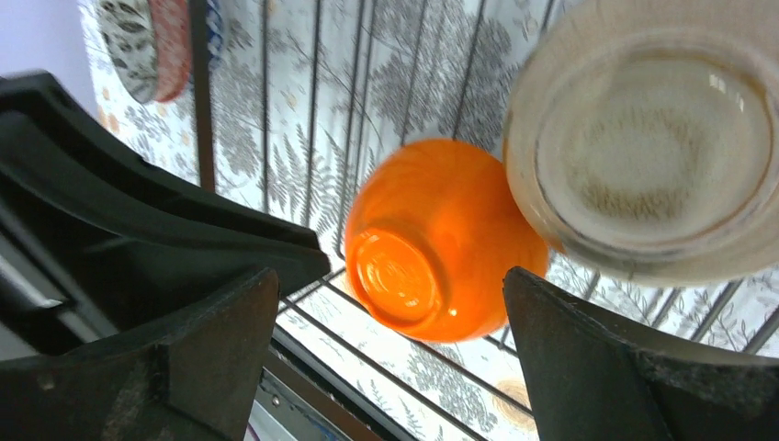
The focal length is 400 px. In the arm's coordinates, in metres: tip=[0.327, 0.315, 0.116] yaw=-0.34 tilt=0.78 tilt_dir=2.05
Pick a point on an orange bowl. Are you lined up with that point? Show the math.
Orange bowl: pixel (439, 231)
Spot straight below the gripper: (432, 246)
Error right in the picture ≈ 0.000 m
Error up in the picture ≈ 0.005 m
Picture right, in the arm's axes = (cos(yaw), sin(yaw)) = (cos(-0.34), sin(-0.34)) = (0.943, -0.333)
Picture up, in the arm's axes = (-sin(yaw), cos(yaw)) = (0.333, 0.943)
Move = error right · picture right + error up · picture up = 0.000 · (0.943, -0.333) + 0.005 · (0.333, 0.943) = (0.002, 0.005) m
New position = tip + move = (0.327, 0.315) + (0.002, 0.005) = (0.329, 0.320) m
Length of the move = √(0.002² + 0.005²) = 0.005 m
Lined up (within 0.02 m)? 0.005 < 0.02, so yes
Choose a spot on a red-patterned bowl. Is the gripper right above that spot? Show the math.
Red-patterned bowl: pixel (179, 52)
Spot straight below the gripper: (432, 246)
Error right in the picture ≈ -0.210 m
Error up in the picture ≈ 0.084 m
Picture right, in the arm's axes = (cos(yaw), sin(yaw)) = (cos(-0.34), sin(-0.34)) = (0.943, -0.333)
Picture up, in the arm's axes = (-sin(yaw), cos(yaw)) = (0.333, 0.943)
Move = error right · picture right + error up · picture up = -0.210 · (0.943, -0.333) + 0.084 · (0.333, 0.943) = (-0.170, 0.149) m
New position = tip + move = (0.327, 0.315) + (-0.170, 0.149) = (0.157, 0.464) m
Length of the move = √((-0.170)² + 0.149²) = 0.226 m
Lined up (within 0.02 m)? 0.226 ≥ 0.02, so no
